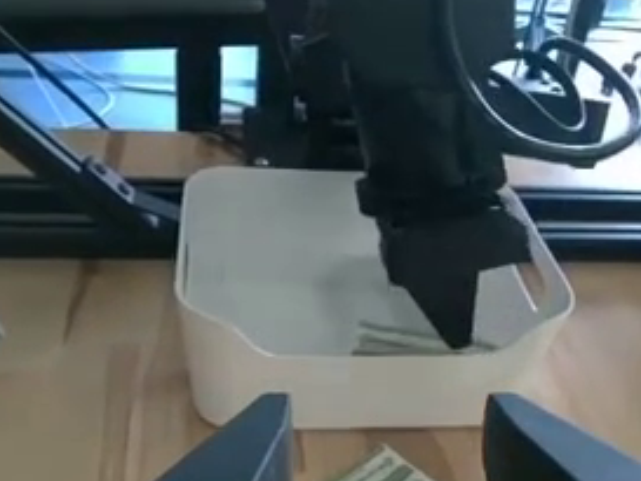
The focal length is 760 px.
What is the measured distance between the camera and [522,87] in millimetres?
344

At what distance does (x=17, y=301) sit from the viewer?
1.510 feet

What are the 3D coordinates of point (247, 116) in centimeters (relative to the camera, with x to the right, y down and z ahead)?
(-6.0, -10.2, 63.7)

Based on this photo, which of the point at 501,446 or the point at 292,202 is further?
the point at 292,202

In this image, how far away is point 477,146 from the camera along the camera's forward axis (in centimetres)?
31.7

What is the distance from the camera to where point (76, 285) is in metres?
0.479

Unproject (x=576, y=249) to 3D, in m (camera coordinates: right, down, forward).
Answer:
(0.187, 0.007, 0.553)

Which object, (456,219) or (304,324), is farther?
(304,324)

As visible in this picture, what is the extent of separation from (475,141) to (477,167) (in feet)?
0.036

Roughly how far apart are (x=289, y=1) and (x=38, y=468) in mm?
566

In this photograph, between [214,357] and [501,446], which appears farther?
[214,357]

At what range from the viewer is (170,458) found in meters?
0.371

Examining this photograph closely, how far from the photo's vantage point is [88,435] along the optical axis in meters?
0.378

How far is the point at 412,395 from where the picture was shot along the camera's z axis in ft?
1.222

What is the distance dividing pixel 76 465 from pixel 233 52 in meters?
0.572

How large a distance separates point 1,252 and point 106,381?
0.140 metres

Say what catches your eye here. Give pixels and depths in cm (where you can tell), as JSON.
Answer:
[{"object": "bin", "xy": [268, 367], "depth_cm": 35.3}, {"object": "strip", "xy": [400, 341]}]

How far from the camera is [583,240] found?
1.809ft
